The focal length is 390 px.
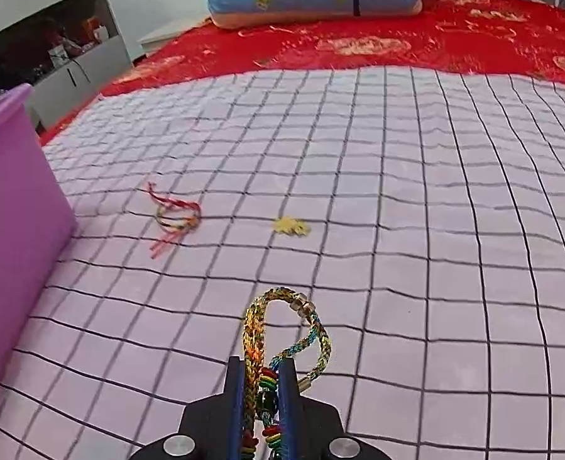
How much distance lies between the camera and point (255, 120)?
0.546 metres

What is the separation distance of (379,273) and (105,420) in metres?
0.243

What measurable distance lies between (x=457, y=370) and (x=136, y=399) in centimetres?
22.9

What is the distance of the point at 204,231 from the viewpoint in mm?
377

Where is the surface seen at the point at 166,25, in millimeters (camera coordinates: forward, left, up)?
(1889, 622, 1170)

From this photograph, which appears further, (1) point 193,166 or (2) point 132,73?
(2) point 132,73

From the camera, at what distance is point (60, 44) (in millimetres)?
1839

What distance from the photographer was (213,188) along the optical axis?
0.426 m

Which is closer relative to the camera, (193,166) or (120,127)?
(193,166)

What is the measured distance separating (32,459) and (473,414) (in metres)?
0.322

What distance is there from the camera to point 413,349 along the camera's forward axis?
249 mm

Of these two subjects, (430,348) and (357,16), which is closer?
(430,348)

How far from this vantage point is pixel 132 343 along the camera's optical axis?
287mm

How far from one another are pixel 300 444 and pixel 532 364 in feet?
0.755

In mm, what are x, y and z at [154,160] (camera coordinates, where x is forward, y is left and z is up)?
(506, 173, 99)

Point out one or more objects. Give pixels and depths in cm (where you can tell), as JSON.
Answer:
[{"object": "small gold charm", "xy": [291, 227], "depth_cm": 36.0}, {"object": "multicolour braided bracelet", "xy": [288, 323]}, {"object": "red string bracelet", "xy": [177, 217]}]

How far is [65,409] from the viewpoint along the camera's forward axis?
245mm

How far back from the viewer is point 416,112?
0.509m
